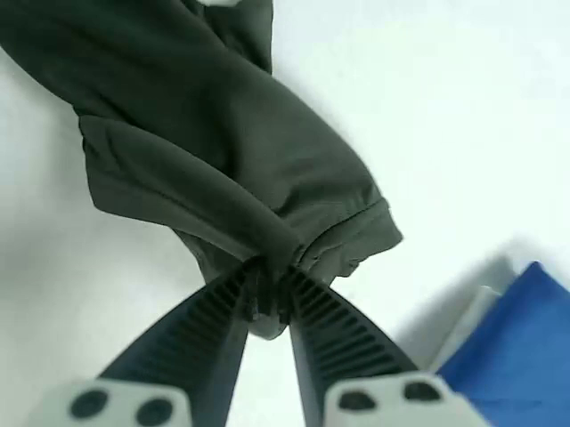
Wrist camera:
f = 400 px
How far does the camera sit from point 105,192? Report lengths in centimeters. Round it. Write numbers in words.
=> twenty centimetres
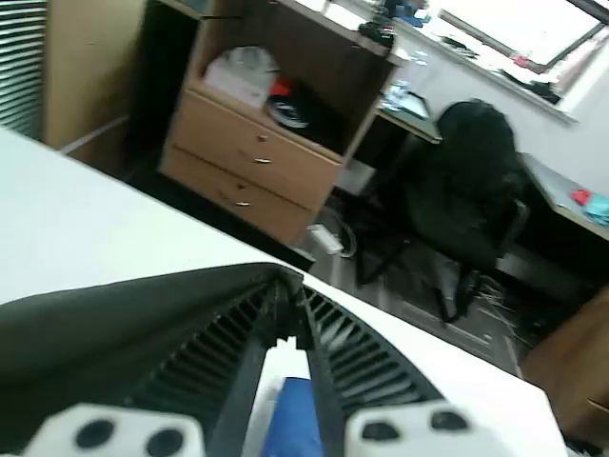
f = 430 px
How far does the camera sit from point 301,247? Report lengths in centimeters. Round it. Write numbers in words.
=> one hundred ninety-seven centimetres
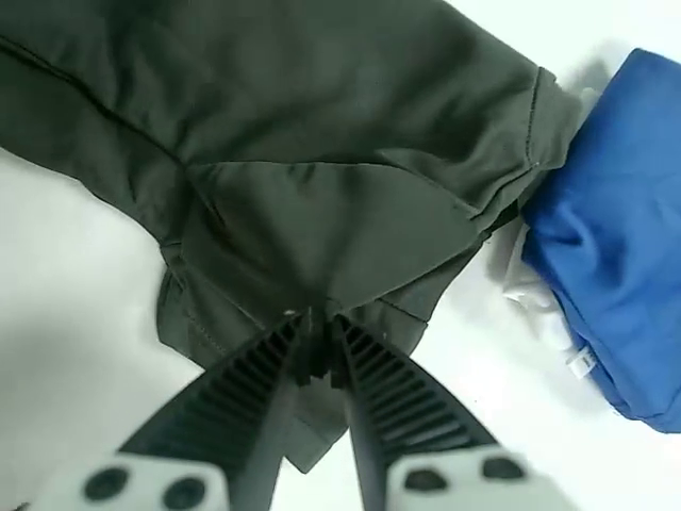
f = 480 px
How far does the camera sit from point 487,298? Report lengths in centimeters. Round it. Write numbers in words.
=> twenty-five centimetres
